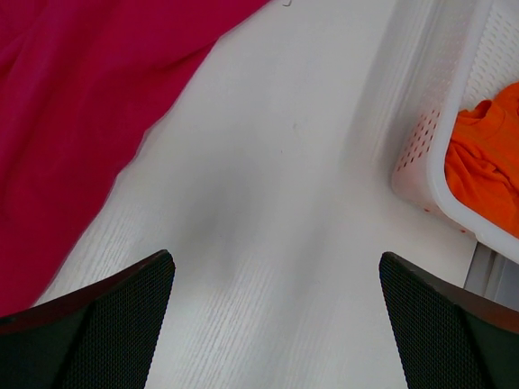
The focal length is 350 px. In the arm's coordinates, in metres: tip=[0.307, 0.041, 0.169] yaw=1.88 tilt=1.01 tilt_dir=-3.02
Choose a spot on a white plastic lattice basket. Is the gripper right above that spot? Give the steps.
White plastic lattice basket: at (506, 44)
Where the gripper would land: (223, 255)
Gap right in the picture ≈ 0.325 m
Gap up in the picture ≈ 0.247 m
Picture right, in the arm's axes = (cos(yaw), sin(yaw)) = (cos(1.88), sin(1.88)) = (-0.304, 0.953)
Picture up, in the arm's axes = (-sin(yaw), cos(yaw)) = (-0.953, -0.304)
Move = gap right × picture right + gap up × picture up = 0.325 × (-0.304, 0.953) + 0.247 × (-0.953, -0.304) = (-0.334, 0.235) m
Target = tip + move = (0.307, 0.041) + (-0.334, 0.235) = (-0.027, 0.276) m
Length of the move = √((-0.334)² + 0.235²) = 0.408 m
Lined up (within 0.02 m)? 0.408 ≥ 0.02, so no
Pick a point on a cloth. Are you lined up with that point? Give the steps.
Cloth: at (506, 164)
Where the gripper would land: (223, 255)
Gap right in the picture ≈ 0.242 m
Gap up in the picture ≈ 0.082 m
Picture right, in the arm's axes = (cos(yaw), sin(yaw)) = (cos(1.88), sin(1.88)) = (-0.304, 0.953)
Picture up, in the arm's axes = (-sin(yaw), cos(yaw)) = (-0.953, -0.304)
Move = gap right × picture right + gap up × picture up = 0.242 × (-0.304, 0.953) + 0.082 × (-0.953, -0.304) = (-0.152, 0.206) m
Target = tip + move = (0.307, 0.041) + (-0.152, 0.206) = (0.155, 0.247) m
Length of the move = √((-0.152)² + 0.206²) = 0.256 m
Lined up (within 0.02 m)? 0.256 ≥ 0.02, so no
